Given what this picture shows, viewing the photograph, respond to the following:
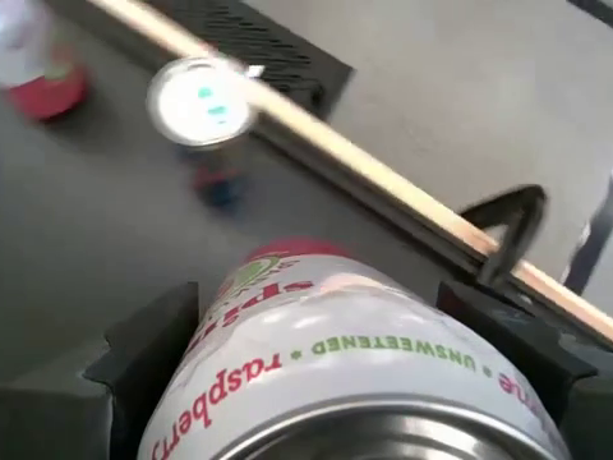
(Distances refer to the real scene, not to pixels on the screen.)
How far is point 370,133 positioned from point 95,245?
3.366 feet

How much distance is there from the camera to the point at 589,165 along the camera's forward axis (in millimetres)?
1330

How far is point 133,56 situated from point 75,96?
6.5 cm

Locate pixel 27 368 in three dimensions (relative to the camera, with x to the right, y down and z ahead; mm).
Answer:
(-217, 108, 304)

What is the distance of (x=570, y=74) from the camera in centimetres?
137.8

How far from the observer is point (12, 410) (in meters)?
0.040

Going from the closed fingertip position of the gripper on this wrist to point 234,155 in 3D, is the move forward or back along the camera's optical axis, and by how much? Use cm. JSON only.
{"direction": "forward", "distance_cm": 14.8}

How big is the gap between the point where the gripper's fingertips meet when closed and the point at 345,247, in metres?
0.249

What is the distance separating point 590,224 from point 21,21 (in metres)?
1.467

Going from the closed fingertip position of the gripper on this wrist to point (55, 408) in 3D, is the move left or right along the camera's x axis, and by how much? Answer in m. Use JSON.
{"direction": "left", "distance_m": 0.032}

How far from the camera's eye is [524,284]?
355 millimetres

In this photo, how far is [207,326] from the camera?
0.082 m

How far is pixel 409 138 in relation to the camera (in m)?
1.255

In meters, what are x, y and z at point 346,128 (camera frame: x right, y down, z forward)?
(0.116, -0.298, 1.233)

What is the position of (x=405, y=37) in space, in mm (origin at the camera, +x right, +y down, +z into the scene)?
(306, -600, 1317)

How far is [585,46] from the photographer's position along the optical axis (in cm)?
140.6

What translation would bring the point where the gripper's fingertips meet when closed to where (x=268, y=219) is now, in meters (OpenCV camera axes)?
(-0.035, -0.028, 0.242)

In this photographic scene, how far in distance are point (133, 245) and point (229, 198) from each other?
8.8cm

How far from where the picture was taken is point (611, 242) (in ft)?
4.235

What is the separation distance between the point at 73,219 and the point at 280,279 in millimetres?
305

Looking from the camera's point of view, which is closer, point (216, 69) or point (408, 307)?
point (408, 307)

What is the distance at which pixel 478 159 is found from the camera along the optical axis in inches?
50.26

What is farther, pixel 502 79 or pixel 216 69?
pixel 502 79

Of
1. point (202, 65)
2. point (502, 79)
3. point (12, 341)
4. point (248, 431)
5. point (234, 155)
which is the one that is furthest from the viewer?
point (502, 79)

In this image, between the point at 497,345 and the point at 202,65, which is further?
the point at 202,65

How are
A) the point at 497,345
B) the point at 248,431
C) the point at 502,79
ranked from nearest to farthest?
the point at 248,431
the point at 497,345
the point at 502,79

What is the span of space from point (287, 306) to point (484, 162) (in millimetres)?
1337
